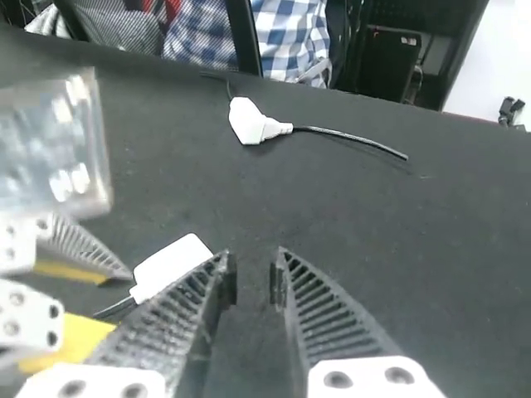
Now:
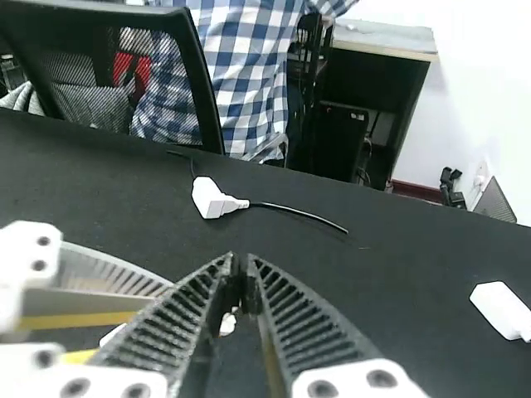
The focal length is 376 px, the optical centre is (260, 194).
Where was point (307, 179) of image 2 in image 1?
[359, 101]
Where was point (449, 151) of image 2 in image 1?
[511, 79]
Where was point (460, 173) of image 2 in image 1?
[522, 104]
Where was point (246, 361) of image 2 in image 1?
hidden
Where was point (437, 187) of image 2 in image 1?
[495, 120]
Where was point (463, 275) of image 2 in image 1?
out of view
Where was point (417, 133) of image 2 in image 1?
[476, 60]
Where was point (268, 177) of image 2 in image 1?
[313, 98]
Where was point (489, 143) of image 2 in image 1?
out of view
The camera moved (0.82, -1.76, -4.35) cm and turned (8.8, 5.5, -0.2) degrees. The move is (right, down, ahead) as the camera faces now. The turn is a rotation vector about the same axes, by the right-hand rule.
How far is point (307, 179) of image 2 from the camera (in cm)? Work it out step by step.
Match in image 1: (359, 101)
Lens distortion: small
Without the rotation = (359, 101) rotated by (-8.8, -5.5, 0.2) degrees = (319, 162)
Shift in y = 162 - 179 = -17 px
Pixels from centre = 162 - 194 = -32 px
Depth = (focal length × move down - pixels from centre × move ahead) / shift = (376 × (-1.76) - (-32) × (-4.35)) / (-17) = (-661.76 - 139.2) / (-17) = -800.96 / (-17) = 47.1 cm
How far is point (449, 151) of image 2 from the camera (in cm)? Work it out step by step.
Match in image 1: (511, 79)
Lens distortion: small
Without the rotation = (511, 79) rotated by (-8.8, -5.5, 0.2) degrees = (455, 145)
Shift in x = 455 - 449 = 6 px, too small to triangulate
Depth by eye ≈ 156.3 cm
